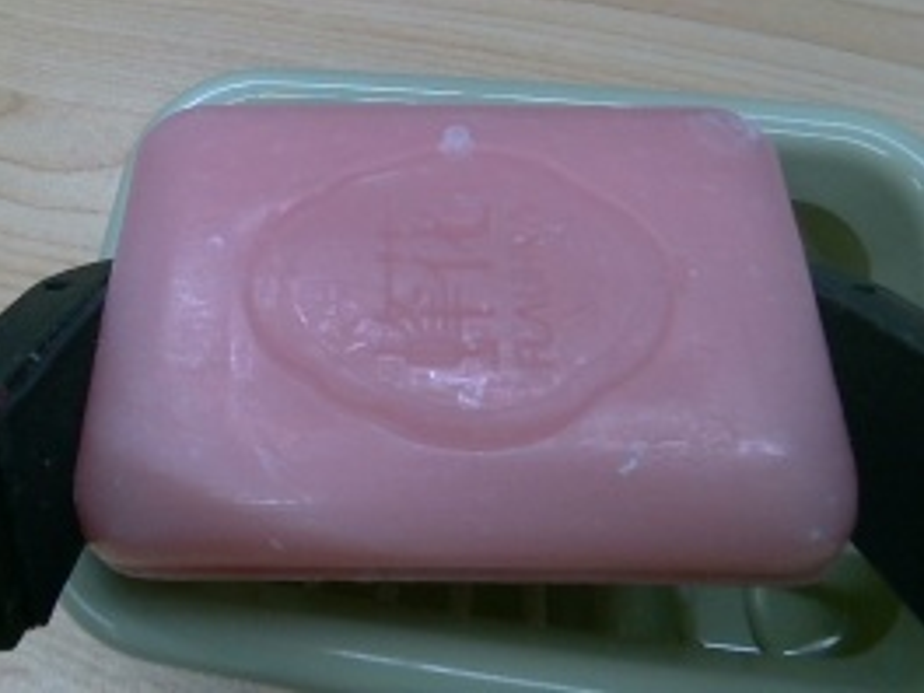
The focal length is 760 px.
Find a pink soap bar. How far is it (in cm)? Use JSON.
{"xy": [463, 355], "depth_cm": 7.2}
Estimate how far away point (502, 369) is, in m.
0.07
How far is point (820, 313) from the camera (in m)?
0.08
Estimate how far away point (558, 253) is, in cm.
7.6
